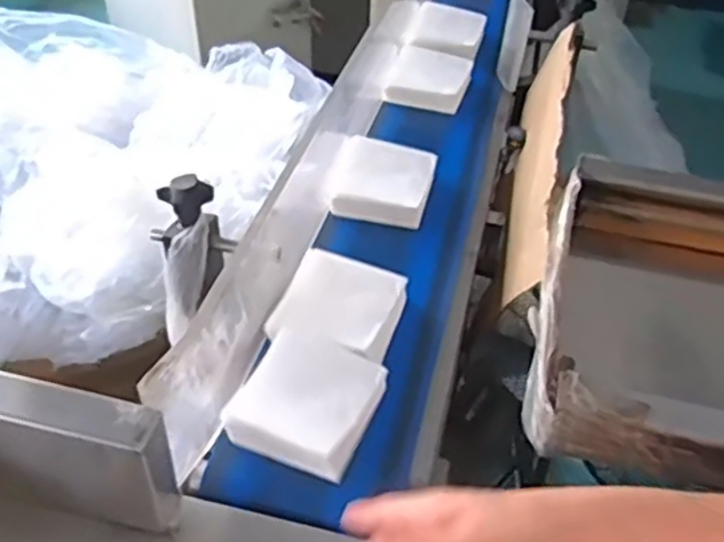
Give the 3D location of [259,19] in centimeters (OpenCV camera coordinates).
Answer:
(-24.2, -59.6, 179.2)

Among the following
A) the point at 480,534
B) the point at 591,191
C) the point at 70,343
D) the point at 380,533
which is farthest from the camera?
the point at 70,343

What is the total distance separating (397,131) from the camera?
959 millimetres

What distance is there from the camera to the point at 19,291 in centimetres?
95.3

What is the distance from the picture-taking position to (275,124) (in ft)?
3.606

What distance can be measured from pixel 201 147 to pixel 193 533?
24.89 inches

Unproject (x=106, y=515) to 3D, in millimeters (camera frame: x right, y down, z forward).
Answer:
(-175, 168, 518)

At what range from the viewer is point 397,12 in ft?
3.541

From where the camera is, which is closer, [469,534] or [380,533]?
[469,534]

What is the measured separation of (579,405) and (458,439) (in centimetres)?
73.1

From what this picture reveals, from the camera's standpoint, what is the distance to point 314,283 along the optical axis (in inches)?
25.67

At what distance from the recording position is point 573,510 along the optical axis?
1.284 ft

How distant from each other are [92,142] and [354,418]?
2.228ft

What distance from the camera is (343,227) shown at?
0.781 m

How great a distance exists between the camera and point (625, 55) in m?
1.271

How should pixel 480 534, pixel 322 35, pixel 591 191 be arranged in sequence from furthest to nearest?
pixel 322 35
pixel 591 191
pixel 480 534

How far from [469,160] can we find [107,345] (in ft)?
1.612

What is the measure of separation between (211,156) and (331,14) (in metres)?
0.971

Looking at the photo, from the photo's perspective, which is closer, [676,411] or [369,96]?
[676,411]

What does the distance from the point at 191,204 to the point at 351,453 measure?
0.243 meters

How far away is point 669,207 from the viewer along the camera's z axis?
0.690m

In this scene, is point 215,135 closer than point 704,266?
No

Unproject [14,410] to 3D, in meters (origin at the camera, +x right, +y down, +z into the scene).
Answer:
(-0.214, 0.086, 0.465)
